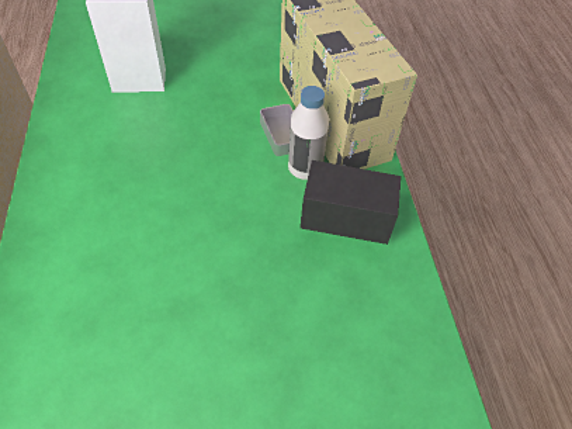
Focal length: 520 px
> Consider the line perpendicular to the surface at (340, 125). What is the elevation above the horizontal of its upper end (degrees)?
1°
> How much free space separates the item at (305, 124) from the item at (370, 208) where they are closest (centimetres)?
2.2 cm
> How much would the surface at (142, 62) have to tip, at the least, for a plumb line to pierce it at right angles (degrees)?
90°
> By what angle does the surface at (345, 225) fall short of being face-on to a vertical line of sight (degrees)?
90°
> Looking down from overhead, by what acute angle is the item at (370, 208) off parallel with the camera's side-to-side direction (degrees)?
11°
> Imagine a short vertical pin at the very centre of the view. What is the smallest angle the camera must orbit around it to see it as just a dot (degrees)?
35°
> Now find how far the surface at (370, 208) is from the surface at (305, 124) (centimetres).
13.7 cm
